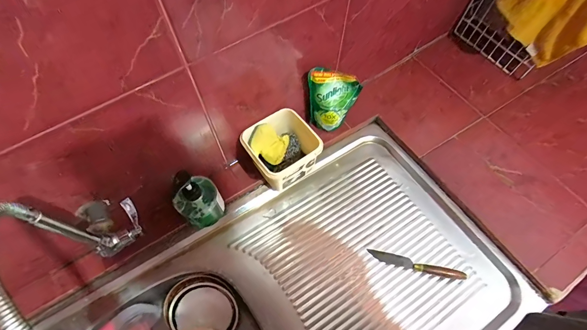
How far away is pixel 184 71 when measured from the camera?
413mm

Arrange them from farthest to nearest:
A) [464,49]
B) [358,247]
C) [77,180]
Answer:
1. [464,49]
2. [358,247]
3. [77,180]

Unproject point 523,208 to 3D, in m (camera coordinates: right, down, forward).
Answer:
(0.505, 0.096, 0.652)

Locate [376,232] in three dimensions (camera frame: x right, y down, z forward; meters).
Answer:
(0.175, 0.141, 0.625)

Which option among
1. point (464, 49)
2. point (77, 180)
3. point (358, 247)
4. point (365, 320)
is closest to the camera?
point (77, 180)

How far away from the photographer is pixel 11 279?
530mm

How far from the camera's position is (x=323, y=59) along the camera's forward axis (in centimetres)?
60.7

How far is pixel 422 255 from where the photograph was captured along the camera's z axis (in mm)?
597

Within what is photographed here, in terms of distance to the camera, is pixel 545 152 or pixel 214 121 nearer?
pixel 214 121

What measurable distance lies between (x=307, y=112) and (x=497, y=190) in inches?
18.21

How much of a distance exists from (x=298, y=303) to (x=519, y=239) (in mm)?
531

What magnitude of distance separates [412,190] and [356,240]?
6.90 inches

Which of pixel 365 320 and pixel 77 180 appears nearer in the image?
pixel 77 180

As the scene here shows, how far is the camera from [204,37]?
0.398m

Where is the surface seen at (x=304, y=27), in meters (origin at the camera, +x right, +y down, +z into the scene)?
(0.019, -0.245, 0.530)

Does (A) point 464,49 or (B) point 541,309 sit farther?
(A) point 464,49

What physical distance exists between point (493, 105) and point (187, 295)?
980mm

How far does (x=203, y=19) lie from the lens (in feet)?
1.254

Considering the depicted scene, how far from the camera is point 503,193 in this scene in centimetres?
66.3

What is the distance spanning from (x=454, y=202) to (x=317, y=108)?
1.189ft

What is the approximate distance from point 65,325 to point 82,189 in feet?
0.882

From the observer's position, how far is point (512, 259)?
23.00 inches

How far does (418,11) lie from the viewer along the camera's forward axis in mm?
777
